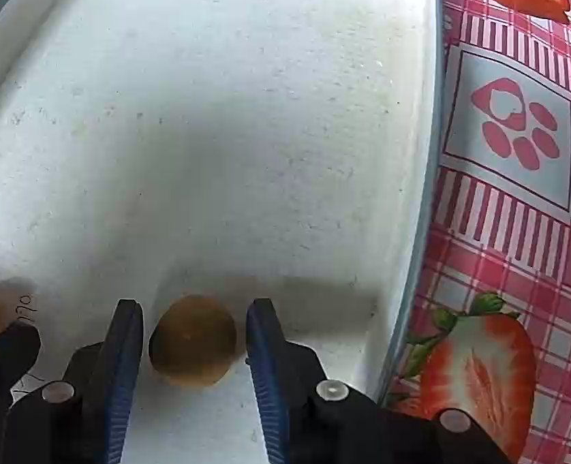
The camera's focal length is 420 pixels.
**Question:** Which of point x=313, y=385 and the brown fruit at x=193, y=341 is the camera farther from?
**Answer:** The brown fruit at x=193, y=341

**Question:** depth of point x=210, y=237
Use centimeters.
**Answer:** 14.4 cm

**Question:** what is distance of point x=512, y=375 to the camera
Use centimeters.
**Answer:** 13.0 cm

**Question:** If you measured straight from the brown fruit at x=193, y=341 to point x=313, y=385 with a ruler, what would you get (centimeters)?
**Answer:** 4.1 cm

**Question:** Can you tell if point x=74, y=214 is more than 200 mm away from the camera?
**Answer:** No

